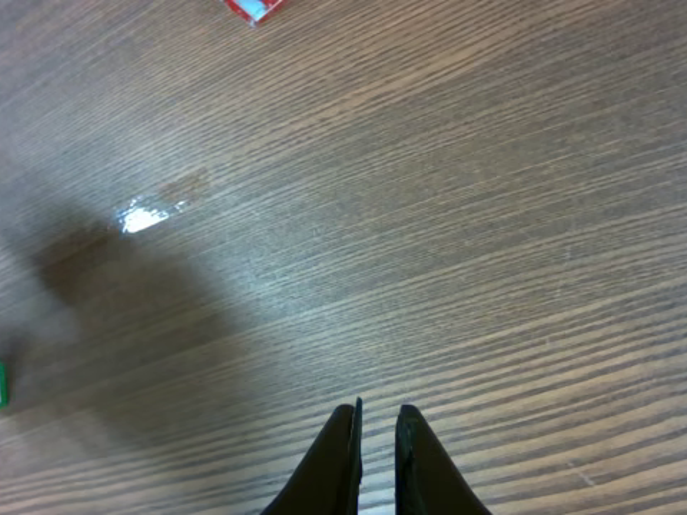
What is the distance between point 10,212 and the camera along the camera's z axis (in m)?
0.31

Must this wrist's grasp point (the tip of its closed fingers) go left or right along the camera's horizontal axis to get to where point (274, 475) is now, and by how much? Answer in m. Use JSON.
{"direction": "left", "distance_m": 0.043}

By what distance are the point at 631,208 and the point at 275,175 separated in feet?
0.55

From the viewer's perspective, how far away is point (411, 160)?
0.22 m

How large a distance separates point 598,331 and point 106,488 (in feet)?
0.94

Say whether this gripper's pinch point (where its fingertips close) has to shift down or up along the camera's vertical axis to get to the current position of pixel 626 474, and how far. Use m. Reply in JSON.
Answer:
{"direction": "down", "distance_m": 0.058}

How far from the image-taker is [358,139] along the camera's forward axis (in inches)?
9.03

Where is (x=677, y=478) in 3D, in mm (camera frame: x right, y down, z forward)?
(139, 92, 182)

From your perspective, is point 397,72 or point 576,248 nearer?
point 576,248

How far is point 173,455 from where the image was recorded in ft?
0.88

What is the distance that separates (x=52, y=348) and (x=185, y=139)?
15.6cm

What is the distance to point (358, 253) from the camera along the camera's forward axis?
230mm

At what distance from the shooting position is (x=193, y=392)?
0.863 feet

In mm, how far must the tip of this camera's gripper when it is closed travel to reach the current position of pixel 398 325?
130

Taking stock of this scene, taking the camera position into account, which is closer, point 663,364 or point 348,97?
point 663,364

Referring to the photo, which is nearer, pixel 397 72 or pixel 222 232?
pixel 397 72

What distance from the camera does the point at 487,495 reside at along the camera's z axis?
0.21 meters

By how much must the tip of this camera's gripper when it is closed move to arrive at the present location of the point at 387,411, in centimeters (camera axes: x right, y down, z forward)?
(1.5, 4.0, 13.1)

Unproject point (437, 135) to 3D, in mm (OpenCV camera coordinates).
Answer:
(44, -58, 216)

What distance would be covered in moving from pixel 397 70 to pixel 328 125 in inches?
1.68

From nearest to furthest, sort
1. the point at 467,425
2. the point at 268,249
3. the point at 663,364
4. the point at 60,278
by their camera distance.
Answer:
the point at 663,364
the point at 467,425
the point at 268,249
the point at 60,278

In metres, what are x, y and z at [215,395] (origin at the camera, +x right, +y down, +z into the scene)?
(-0.069, 0.075, 0.258)

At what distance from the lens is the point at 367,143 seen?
0.23 m

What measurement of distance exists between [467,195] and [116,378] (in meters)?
0.23

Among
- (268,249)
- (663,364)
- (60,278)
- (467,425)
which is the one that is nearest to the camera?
(663,364)

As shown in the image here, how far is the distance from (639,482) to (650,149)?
0.465 ft

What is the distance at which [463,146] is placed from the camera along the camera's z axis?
0.21 metres
